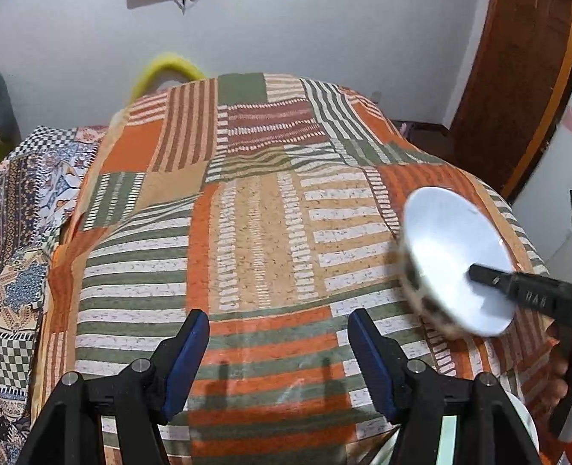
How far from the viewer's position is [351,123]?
481 mm

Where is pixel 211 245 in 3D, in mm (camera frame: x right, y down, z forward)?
(-69, 12, 237)

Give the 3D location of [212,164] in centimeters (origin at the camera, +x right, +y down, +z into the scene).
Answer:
(-11.2, -10.6, 38.5)

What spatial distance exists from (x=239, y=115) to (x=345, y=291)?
43.8 cm

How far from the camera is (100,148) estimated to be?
0.46 metres

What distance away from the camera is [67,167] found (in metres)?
0.45

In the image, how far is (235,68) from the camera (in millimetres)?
1146

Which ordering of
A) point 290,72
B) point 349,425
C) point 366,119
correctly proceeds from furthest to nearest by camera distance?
point 290,72
point 366,119
point 349,425

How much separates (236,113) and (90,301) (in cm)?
44.9

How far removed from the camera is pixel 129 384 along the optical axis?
59 mm

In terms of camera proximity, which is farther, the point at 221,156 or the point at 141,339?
the point at 221,156

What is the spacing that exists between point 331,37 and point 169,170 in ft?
4.25

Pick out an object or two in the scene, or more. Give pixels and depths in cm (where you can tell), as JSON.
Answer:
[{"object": "pale wall", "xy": [322, 25], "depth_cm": 107.2}, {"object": "brown wooden door", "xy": [523, 80]}, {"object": "patchwork bedcover", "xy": [262, 226], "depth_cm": 25.2}]

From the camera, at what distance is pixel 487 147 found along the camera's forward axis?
149.3cm

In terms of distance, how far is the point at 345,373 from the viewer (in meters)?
0.17

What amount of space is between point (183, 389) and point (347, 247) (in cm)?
19.1

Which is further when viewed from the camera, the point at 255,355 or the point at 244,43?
the point at 244,43

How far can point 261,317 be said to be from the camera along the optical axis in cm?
20.0
